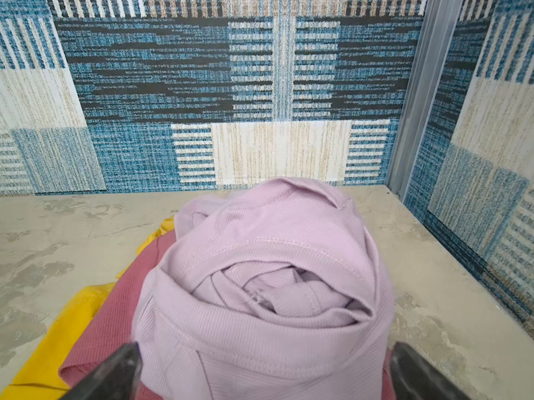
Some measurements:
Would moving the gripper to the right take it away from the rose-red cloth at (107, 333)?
Yes
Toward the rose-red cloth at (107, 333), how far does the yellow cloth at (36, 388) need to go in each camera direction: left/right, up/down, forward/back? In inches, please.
Right by 2.0 inches, up by 1.4 inches, forward by 0.2 inches
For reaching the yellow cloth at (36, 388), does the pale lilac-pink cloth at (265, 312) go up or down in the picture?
Down
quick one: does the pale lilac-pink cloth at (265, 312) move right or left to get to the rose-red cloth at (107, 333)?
Left
